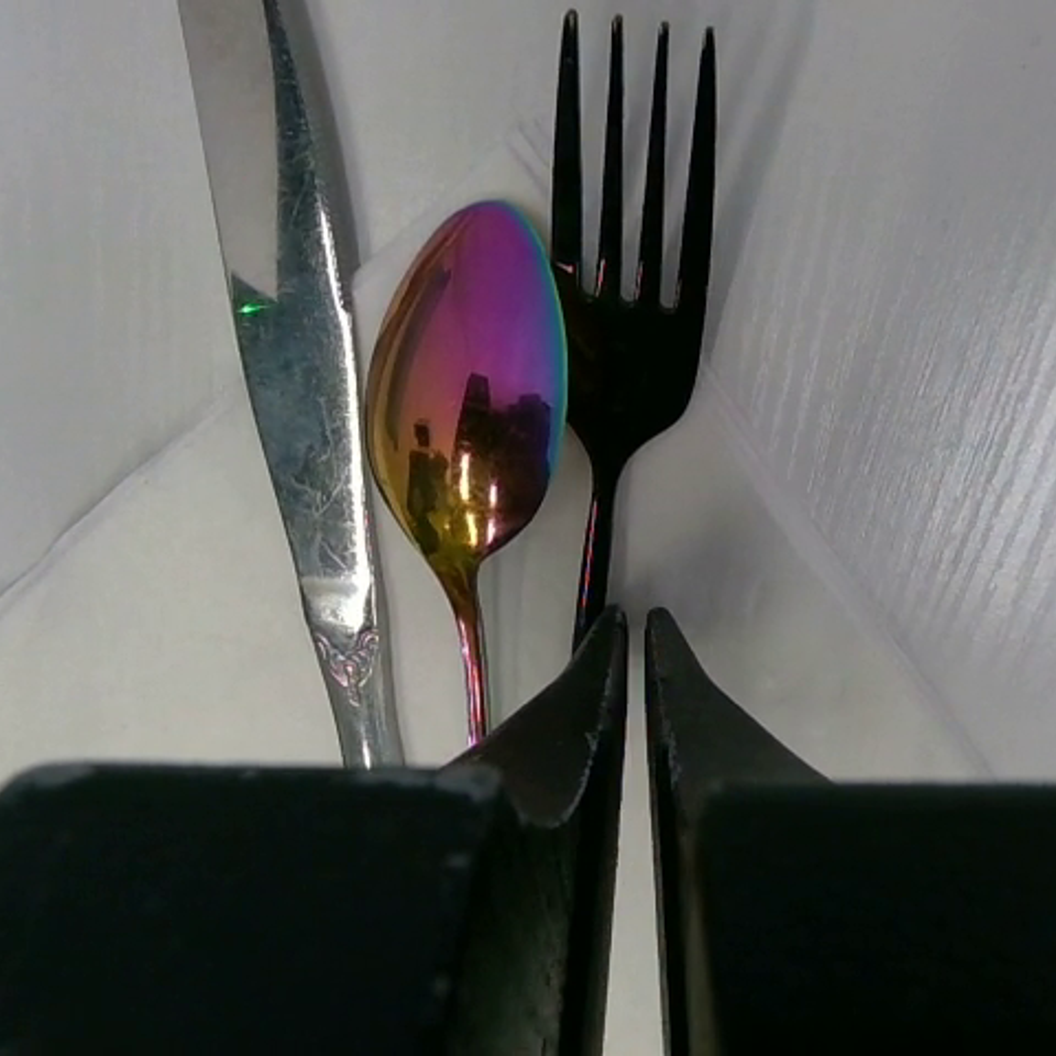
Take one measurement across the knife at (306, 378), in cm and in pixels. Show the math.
Real size ~ 1.9 cm
Edge pixels: (248, 389), (356, 370)
Size in the image = sqrt((356 - 248)**2 + (389 - 370)**2) = 110 px
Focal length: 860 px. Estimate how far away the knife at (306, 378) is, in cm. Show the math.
Distance from the camera = focal length * real size / size in the image = 860 * 1.9 / 110 = 14.9 cm
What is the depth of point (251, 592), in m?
0.158
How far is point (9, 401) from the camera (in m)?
0.151
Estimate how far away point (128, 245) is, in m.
0.138
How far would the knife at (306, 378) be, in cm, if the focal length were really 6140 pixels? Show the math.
Distance from the camera = focal length * real size / size in the image = 6140 * 1.9 / 110 = 106.1 cm
